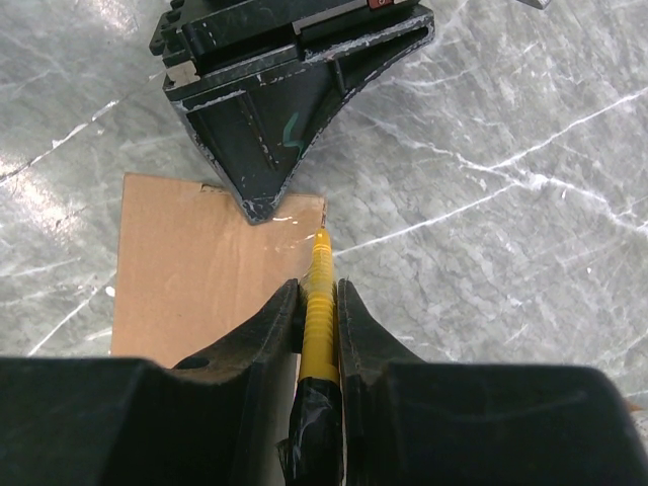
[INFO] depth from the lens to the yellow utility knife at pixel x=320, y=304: 12.6 centimetres
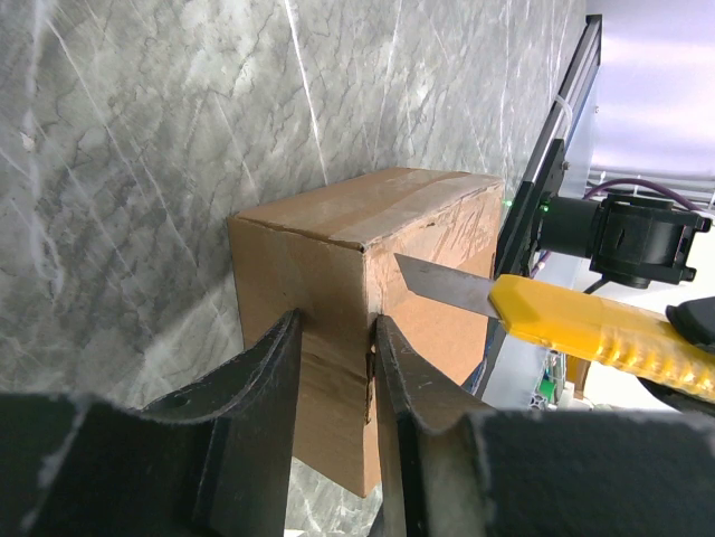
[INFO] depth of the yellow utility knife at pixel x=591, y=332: 10.9 centimetres
